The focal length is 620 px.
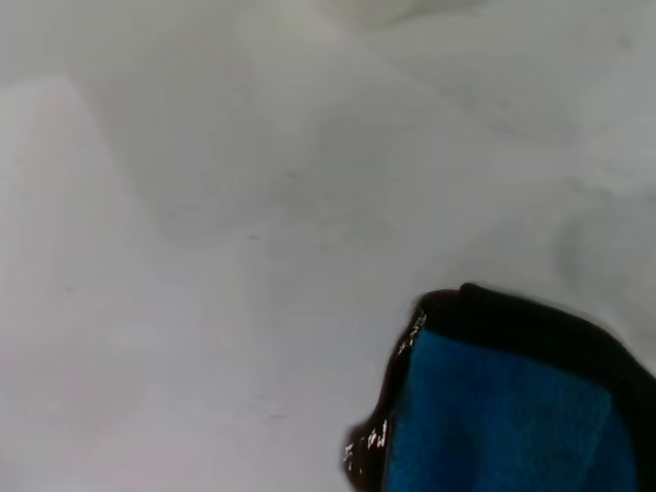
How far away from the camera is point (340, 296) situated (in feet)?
0.668

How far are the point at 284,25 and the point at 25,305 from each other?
13.1 centimetres

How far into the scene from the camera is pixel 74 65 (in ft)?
0.729

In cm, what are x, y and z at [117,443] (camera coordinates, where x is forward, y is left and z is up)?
(20.2, 7.0, -6.3)

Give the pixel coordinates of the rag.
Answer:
[507, 424]

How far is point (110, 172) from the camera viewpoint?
0.215 metres

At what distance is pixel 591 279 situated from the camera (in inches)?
7.81

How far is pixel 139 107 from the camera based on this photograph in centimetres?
21.8

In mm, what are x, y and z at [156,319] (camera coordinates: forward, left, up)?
(207, 59, -24)

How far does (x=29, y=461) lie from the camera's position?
0.666ft

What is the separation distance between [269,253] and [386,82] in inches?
2.80

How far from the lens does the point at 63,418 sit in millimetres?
204

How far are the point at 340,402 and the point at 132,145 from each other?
0.370 ft

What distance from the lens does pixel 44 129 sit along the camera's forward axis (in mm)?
219

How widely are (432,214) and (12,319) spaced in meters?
0.145
